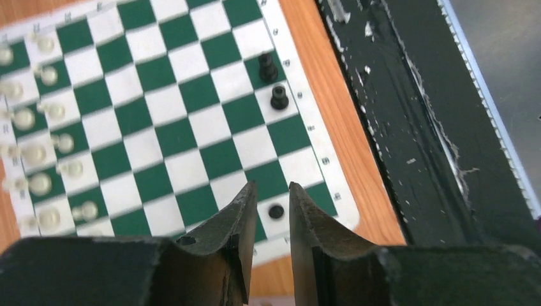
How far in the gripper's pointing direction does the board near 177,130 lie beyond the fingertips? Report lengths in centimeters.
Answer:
approximately 12.2 cm
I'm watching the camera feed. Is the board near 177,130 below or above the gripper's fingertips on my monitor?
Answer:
above
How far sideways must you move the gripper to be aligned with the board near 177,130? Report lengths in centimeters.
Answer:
left by 10.2 cm
